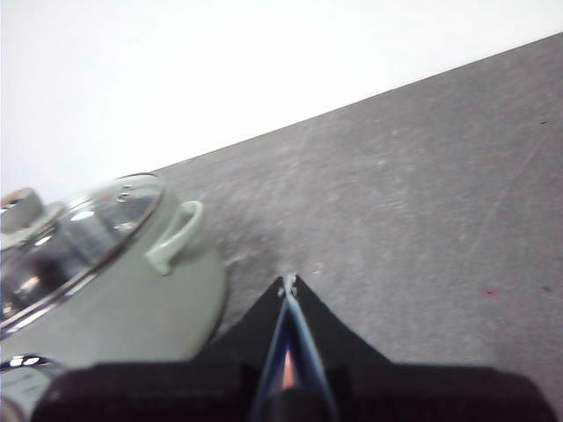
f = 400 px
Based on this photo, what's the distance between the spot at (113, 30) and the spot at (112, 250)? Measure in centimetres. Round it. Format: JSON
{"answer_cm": 65}
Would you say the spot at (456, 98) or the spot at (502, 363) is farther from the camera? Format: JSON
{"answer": "spot at (456, 98)"}
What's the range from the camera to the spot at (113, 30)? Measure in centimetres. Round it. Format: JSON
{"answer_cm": 78}
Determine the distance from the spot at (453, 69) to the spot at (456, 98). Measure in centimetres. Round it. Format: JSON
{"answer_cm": 13}
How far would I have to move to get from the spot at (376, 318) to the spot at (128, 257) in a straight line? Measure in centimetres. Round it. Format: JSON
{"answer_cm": 20}
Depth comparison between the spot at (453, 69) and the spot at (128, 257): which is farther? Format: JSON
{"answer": "spot at (453, 69)"}
